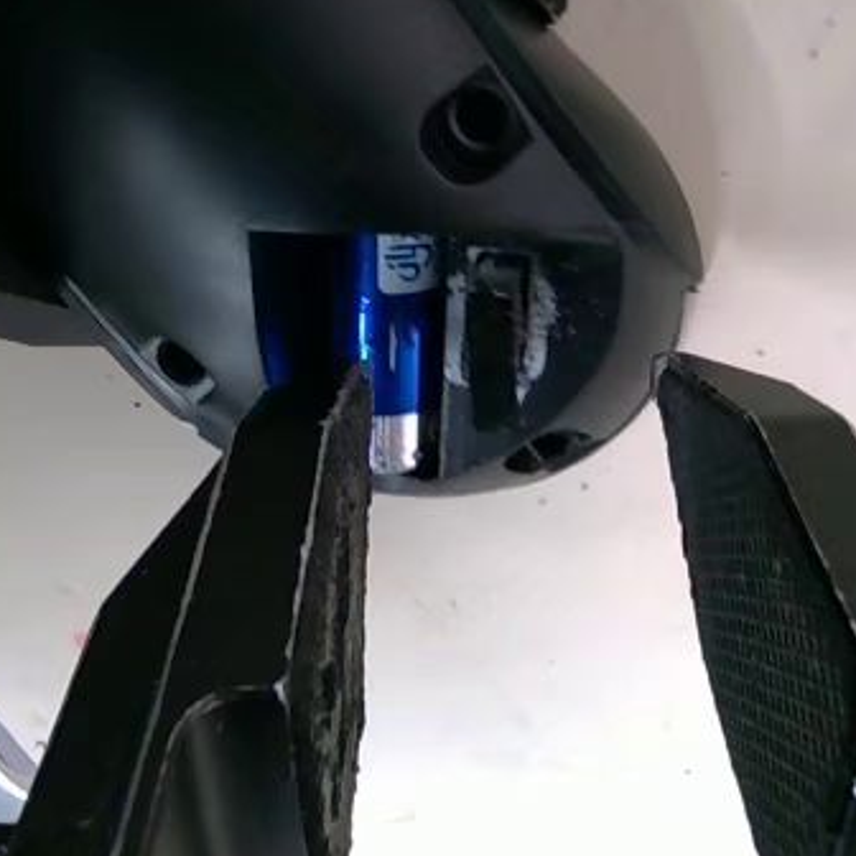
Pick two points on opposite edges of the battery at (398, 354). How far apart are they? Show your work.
Physical span ≈ 1.1 cm
Endpoints: (350, 354), (442, 354)
Span in pixels = 442 - 350 = 92 px
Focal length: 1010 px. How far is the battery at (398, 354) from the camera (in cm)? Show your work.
Distance from the camera = focal length * physical span / span in pixels = 1010 * 1.1 / 92 = 12.1 cm
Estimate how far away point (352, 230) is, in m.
0.099
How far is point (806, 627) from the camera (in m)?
0.065
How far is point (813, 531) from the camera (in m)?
0.066
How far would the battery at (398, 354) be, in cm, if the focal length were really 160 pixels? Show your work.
Distance from the camera = focal length * physical span / span in pixels = 160 * 1.1 / 92 = 1.9 cm
